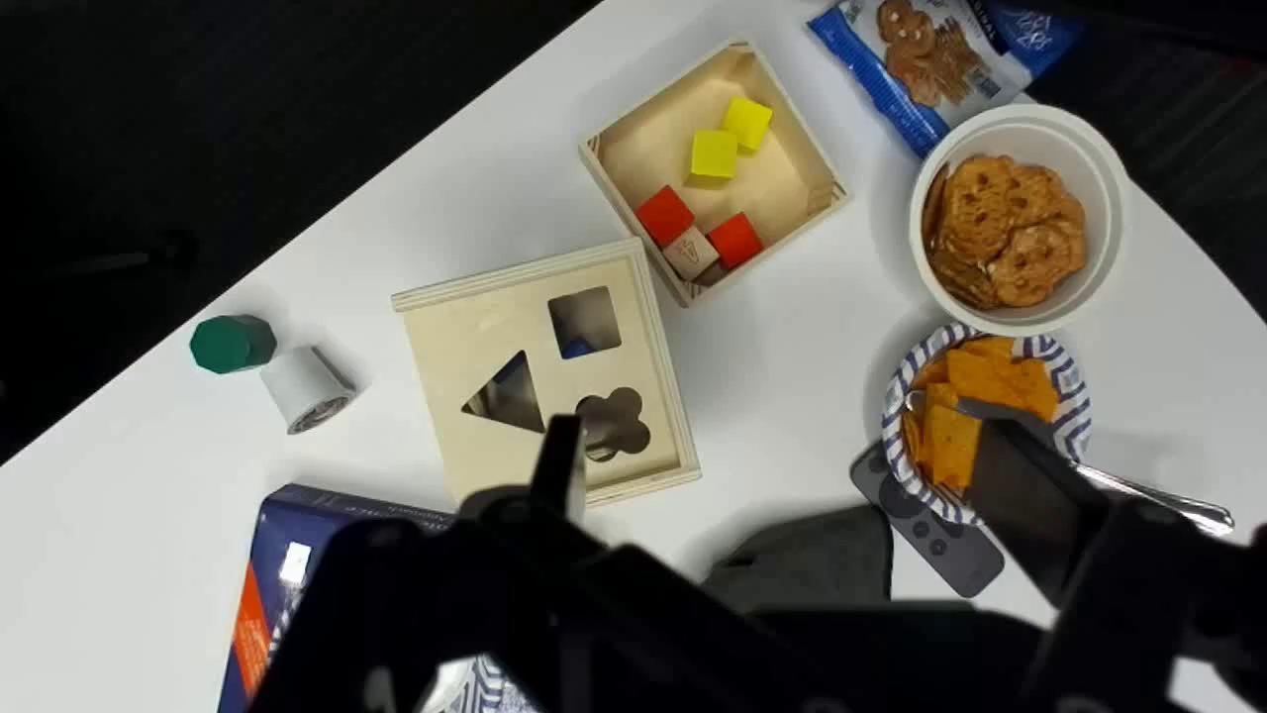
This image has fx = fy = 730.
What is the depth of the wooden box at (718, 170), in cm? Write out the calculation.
Physical size: about 13.5 cm
Opposite edges: (632, 230), (799, 115)
Size in pixels = sqrt((799 - 632)^2 + (230 - 115)^2) = 203 px
Distance = focal length * physical size / size in pixels = 730 * 13.5 / 203 = 48.5 cm
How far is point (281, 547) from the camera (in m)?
0.50
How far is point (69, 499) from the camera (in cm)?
54.1
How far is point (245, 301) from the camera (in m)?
0.53
